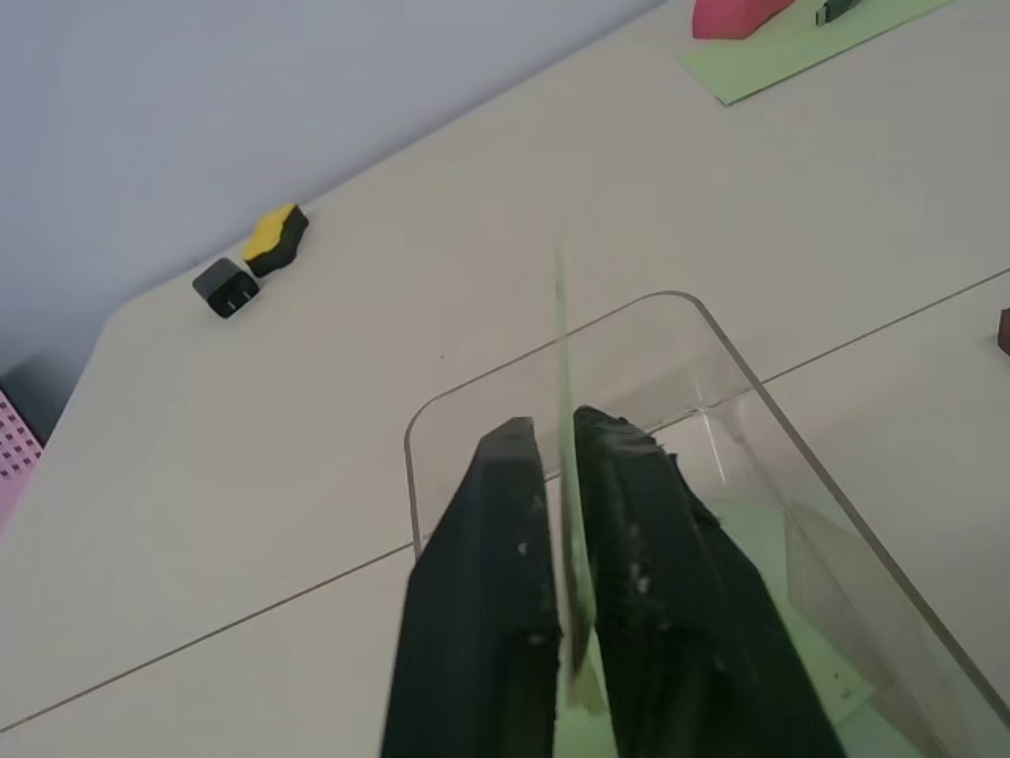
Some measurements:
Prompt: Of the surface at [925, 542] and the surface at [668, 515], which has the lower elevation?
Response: surface at [925, 542]

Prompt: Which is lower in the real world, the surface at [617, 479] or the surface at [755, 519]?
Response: surface at [755, 519]

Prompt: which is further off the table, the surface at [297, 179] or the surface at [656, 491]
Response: surface at [656, 491]

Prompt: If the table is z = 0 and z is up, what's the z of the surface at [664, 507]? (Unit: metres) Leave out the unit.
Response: 0.128

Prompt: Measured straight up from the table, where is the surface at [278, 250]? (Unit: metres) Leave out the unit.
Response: 0.015

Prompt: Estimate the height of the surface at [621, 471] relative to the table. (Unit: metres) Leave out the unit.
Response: 0.129

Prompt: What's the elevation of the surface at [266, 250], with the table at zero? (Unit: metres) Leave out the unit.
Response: 0.021

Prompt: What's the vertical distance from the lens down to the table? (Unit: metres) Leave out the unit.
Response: 0.186

